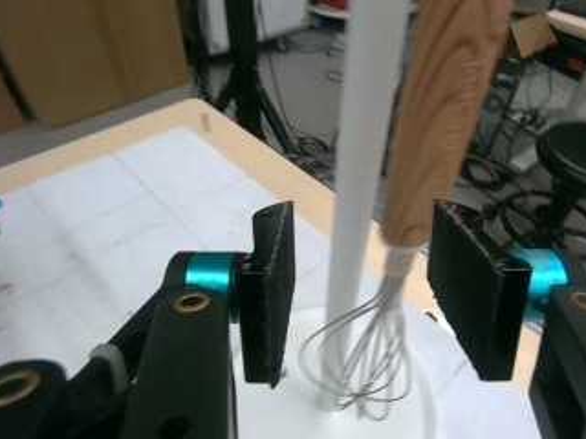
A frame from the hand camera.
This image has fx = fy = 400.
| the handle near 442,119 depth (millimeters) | 122 |
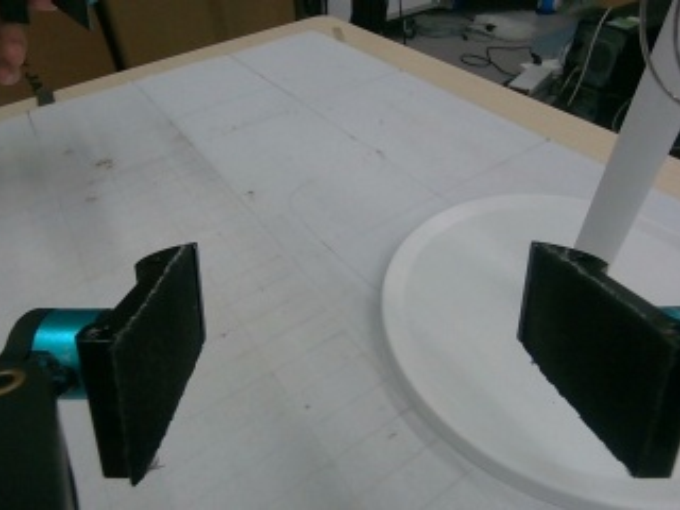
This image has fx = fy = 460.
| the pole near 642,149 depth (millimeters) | 187 |
